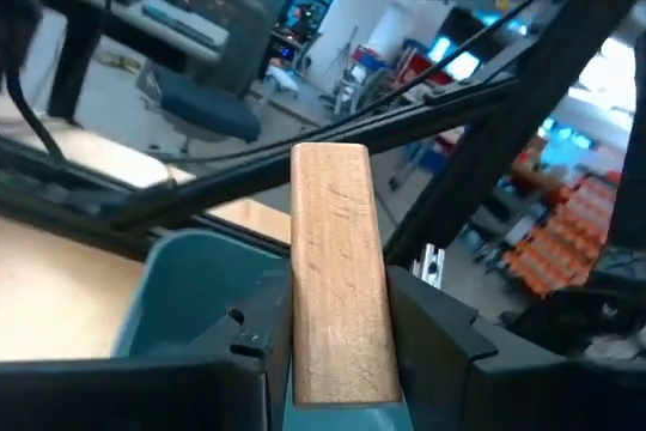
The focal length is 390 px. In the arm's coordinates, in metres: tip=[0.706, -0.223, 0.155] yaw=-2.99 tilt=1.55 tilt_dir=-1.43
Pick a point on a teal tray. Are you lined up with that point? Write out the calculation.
Teal tray: pixel (203, 268)
Going straight down, the gripper lands at: (340, 287)
Gap right in the picture ≈ -0.039 m
Gap up in the picture ≈ 0.097 m
Picture right, in the arm's axes = (cos(yaw), sin(yaw)) = (cos(-2.99), sin(-2.99)) = (-0.989, -0.151)
Picture up, in the arm's axes = (-sin(yaw), cos(yaw)) = (0.151, -0.989)
Move = gap right · picture right + gap up · picture up = -0.039 · (-0.989, -0.151) + 0.097 · (0.151, -0.989) = (0.053, -0.090) m
Goal = tip + move = (0.706, -0.223) + (0.053, -0.090) = (0.759, -0.313) m
Length of the move = √(0.053² + (-0.090)²) = 0.104 m
Lined up (within 0.02 m)? 0.104 ≥ 0.02, so no
